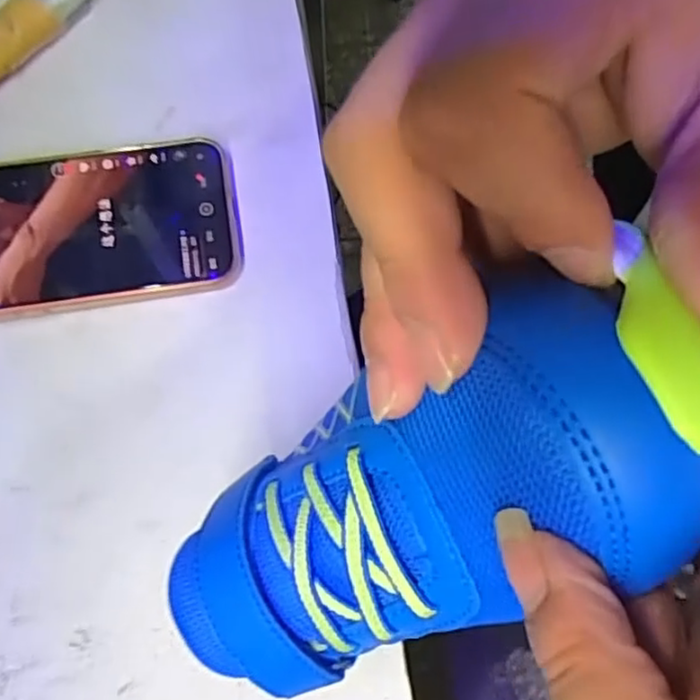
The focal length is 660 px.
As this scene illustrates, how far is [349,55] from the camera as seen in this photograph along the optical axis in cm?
151.5

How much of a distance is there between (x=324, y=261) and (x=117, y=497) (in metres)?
0.152

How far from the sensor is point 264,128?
0.360m

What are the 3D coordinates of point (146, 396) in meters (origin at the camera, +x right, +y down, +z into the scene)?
(-0.100, 0.023, 0.324)

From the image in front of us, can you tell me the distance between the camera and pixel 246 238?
334 millimetres

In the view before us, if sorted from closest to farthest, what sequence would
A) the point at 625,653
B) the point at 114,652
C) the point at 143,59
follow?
the point at 625,653
the point at 114,652
the point at 143,59

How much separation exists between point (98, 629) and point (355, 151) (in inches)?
10.36

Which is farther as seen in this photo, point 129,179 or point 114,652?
point 129,179

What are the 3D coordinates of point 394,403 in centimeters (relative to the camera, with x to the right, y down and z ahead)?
(0.9, 1.2, 14.3)

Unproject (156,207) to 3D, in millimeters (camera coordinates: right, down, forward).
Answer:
(-96, -71, 332)

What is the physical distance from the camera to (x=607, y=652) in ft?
0.340

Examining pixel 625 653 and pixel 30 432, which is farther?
pixel 30 432

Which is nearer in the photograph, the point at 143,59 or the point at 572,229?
the point at 572,229

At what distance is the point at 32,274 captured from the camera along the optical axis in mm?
320

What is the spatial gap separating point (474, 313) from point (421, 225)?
19mm

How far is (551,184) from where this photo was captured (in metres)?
0.112

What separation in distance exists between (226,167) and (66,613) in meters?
0.228

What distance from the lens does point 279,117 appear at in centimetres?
36.3

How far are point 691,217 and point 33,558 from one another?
300 mm

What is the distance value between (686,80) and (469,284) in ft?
0.183

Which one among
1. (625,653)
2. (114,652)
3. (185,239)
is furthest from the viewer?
(185,239)

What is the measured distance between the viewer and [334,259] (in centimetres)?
33.5

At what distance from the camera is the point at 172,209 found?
33.1 cm
